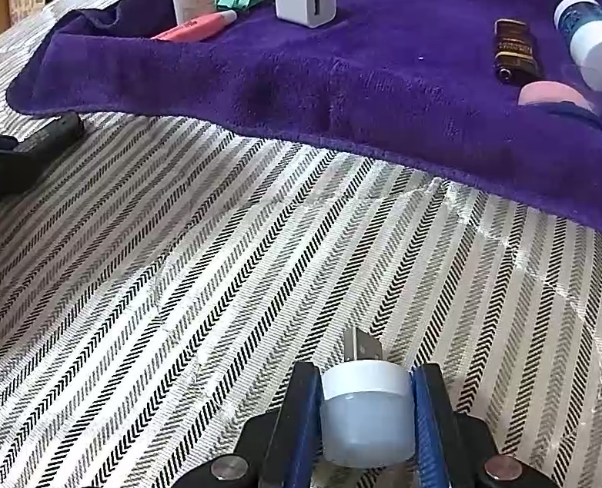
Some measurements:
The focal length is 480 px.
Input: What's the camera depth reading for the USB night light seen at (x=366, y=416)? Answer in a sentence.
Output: That's 96 mm.
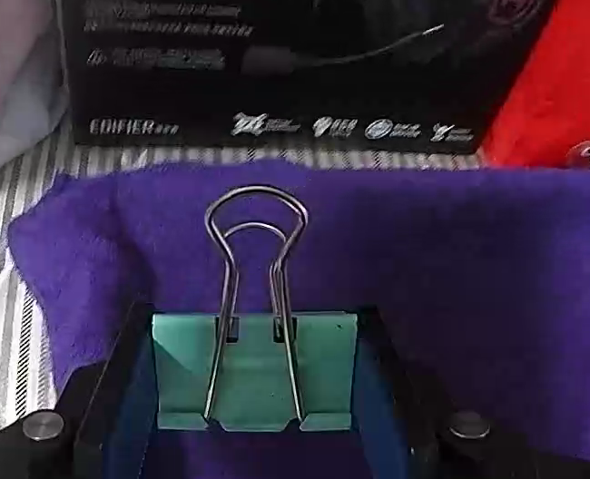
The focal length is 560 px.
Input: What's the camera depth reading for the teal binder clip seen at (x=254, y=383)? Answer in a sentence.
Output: That's 113 mm.
